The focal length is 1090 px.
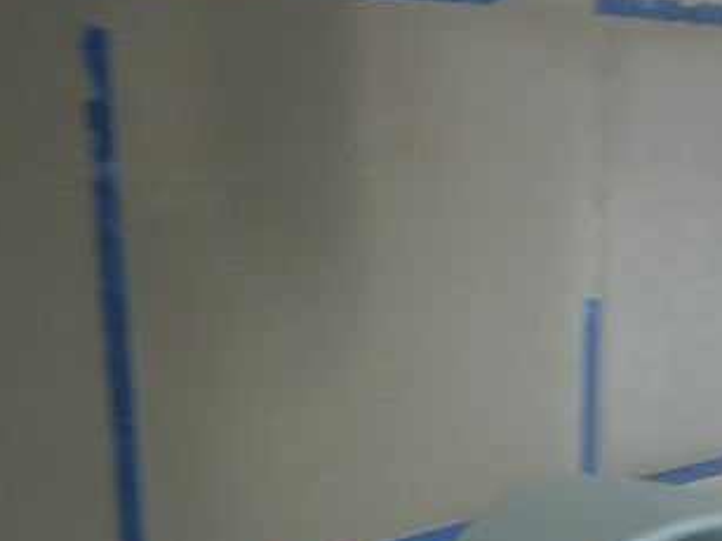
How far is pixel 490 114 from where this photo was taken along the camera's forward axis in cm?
47.6

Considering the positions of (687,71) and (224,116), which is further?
(687,71)

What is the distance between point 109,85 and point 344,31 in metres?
0.098

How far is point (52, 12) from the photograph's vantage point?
0.366 m

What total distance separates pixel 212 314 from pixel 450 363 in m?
0.120

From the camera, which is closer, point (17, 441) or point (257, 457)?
point (17, 441)

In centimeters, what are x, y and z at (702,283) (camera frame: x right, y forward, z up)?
(17.8, 57.1, -0.7)

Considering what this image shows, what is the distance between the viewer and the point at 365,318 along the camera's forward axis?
45.2 centimetres

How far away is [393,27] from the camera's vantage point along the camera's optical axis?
1.451 feet

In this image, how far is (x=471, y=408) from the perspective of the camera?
49.1 centimetres

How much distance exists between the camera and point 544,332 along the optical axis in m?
0.511

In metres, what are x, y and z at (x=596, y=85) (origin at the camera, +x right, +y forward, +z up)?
(0.108, 0.509, 0.084)

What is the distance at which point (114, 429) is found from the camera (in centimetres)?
39.5

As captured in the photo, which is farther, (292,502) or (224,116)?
(292,502)

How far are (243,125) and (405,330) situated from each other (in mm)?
115

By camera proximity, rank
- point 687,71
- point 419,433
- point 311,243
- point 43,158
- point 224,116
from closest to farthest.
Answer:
1. point 43,158
2. point 224,116
3. point 311,243
4. point 419,433
5. point 687,71

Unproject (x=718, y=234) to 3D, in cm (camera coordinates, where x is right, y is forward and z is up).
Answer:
(18.7, 57.3, 1.9)

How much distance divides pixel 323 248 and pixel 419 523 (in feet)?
0.450

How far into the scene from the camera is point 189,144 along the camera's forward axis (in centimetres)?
39.9

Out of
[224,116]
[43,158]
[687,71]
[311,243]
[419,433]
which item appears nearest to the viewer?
[43,158]

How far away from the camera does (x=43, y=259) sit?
0.373 metres

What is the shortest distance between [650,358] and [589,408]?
4.7cm

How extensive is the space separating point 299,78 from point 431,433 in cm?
16.6
